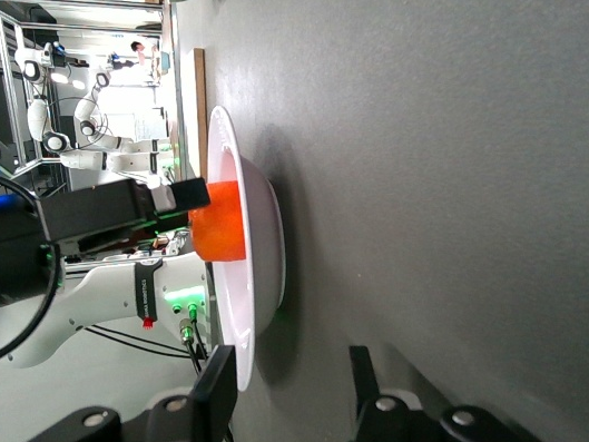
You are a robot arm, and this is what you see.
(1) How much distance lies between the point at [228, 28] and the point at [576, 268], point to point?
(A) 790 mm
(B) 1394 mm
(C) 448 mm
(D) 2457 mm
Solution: C
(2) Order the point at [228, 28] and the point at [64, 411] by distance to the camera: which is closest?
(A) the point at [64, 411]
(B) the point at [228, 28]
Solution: B
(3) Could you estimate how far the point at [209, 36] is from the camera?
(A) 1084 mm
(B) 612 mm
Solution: B
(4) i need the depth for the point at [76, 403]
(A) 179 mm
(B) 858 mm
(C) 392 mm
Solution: B
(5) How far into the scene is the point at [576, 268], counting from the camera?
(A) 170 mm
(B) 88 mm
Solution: B
